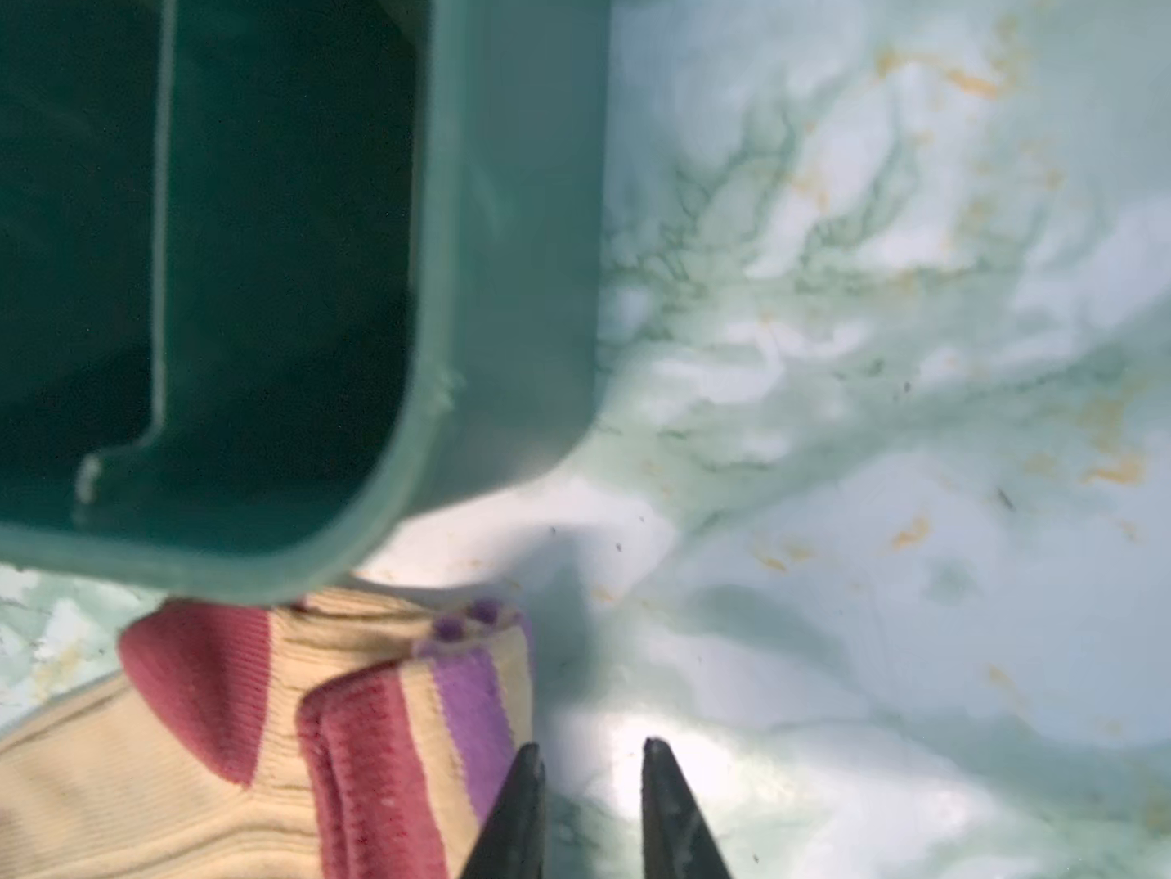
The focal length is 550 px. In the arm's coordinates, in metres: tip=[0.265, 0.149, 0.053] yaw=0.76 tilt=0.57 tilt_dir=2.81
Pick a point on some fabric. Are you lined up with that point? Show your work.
Fabric: at (123, 831)
Going straight down, the gripper lands at: (631, 682)
Gap right in the picture ≈ -0.167 m
Gap up in the picture ≈ -0.058 m
Picture right, in the arm's axes = (cos(yaw), sin(yaw)) = (cos(0.76), sin(0.76)) = (0.725, 0.689)
Picture up, in the arm's axes = (-sin(yaw), cos(yaw)) = (-0.689, 0.725)
Move = gap right × picture right + gap up × picture up = -0.167 × (0.725, 0.689) + (-0.058) × (-0.689, 0.725) = (-0.081, -0.157) m
Goal = tip + move = (0.265, 0.149) + (-0.081, -0.157) = (0.184, -0.008) m
Length of the move = √((-0.081)² + (-0.157)²) = 0.177 m
Lined up (within 0.02 m)? 0.177 ≥ 0.02, so no
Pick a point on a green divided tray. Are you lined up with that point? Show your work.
Green divided tray: at (182, 245)
Going straight down, the gripper lands at: (631, 682)
Gap right in the picture ≈ -0.060 m
Gap up in the picture ≈ 0.083 m
Picture right, in the arm's axes = (cos(yaw), sin(yaw)) = (cos(0.76), sin(0.76)) = (0.725, 0.689)
Picture up, in the arm's axes = (-sin(yaw), cos(yaw)) = (-0.689, 0.725)
Move = gap right × picture right + gap up × picture up = -0.060 × (0.725, 0.689) + 0.083 × (-0.689, 0.725) = (-0.101, 0.019) m
Goal = tip + move = (0.265, 0.149) + (-0.101, 0.019) = (0.164, 0.168) m
Length of the move = √((-0.101)² + 0.019²) = 0.103 m
Lined up (within 0.02 m)? 0.103 ≥ 0.02, so no
